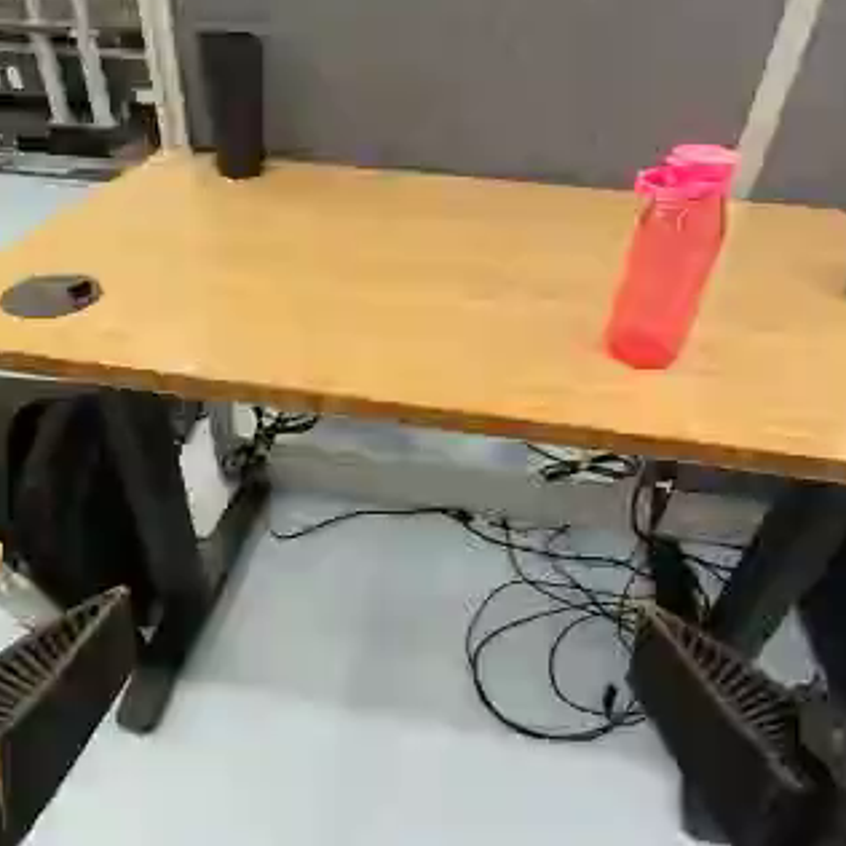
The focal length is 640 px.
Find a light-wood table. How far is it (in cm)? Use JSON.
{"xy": [357, 285], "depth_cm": 66.1}
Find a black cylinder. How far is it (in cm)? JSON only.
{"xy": [231, 103], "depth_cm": 82.6}
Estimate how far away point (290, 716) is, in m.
1.03
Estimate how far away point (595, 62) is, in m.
0.87
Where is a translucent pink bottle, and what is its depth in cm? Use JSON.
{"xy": [673, 261], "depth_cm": 49.5}
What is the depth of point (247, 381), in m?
0.52
